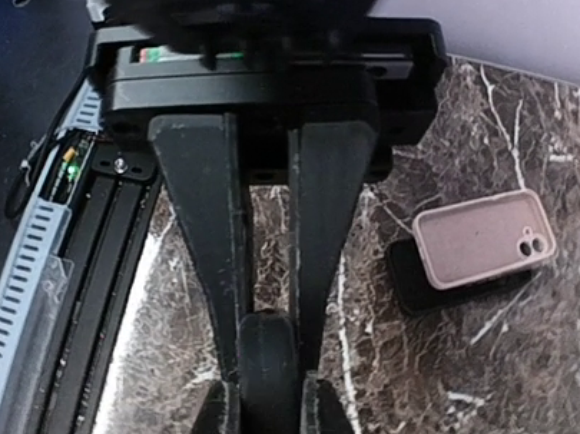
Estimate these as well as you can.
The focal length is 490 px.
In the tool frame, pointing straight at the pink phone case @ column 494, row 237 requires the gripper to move down.
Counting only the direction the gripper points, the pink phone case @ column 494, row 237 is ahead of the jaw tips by 0.302 m.
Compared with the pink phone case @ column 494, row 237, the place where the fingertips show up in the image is lower.
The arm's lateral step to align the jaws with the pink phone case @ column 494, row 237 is 0.218 m right.
